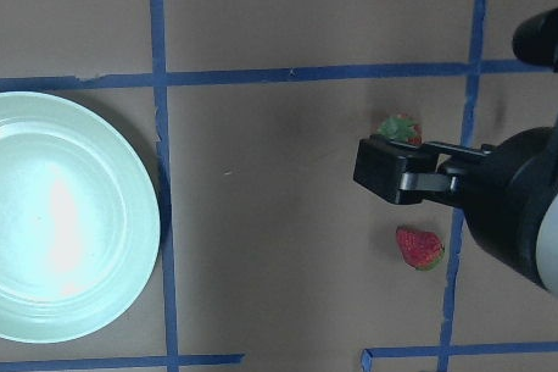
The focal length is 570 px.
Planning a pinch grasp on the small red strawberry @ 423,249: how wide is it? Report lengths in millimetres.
Around 34 millimetres.
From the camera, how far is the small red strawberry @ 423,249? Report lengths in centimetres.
Around 45.1 centimetres.
